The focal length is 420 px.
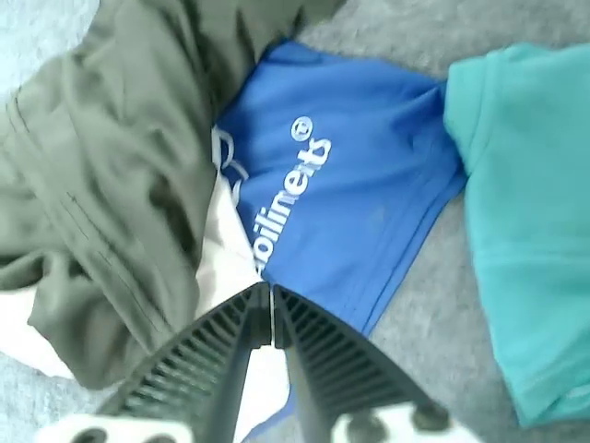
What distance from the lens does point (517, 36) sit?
236mm

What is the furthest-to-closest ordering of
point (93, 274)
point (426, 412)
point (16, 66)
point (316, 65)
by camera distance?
point (16, 66) > point (316, 65) > point (93, 274) > point (426, 412)

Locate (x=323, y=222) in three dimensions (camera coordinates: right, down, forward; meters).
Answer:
(0.018, 0.000, 0.257)

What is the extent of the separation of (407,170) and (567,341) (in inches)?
5.36

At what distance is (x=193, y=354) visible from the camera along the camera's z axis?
9.5 cm

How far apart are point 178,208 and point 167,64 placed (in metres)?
0.074

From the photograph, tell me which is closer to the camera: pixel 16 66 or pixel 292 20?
pixel 292 20

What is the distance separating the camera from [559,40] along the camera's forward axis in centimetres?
23.3

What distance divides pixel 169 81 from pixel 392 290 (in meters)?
0.172

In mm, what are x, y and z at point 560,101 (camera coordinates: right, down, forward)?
(149, -68, 234)

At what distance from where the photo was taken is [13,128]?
0.239 metres

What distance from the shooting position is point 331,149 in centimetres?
24.6

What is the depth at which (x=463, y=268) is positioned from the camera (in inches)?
9.82

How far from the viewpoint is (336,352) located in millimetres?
98

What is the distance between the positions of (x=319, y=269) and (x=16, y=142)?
190 mm

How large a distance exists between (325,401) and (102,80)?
221 millimetres

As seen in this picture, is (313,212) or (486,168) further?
(313,212)

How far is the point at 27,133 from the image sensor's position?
0.236 meters

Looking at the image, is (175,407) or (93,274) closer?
(175,407)

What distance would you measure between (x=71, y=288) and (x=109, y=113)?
0.093 meters

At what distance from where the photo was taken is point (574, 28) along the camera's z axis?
23.1 cm

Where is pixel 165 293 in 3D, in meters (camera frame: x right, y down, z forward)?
(-0.073, 0.040, 0.236)

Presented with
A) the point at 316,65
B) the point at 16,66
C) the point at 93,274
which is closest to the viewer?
the point at 93,274
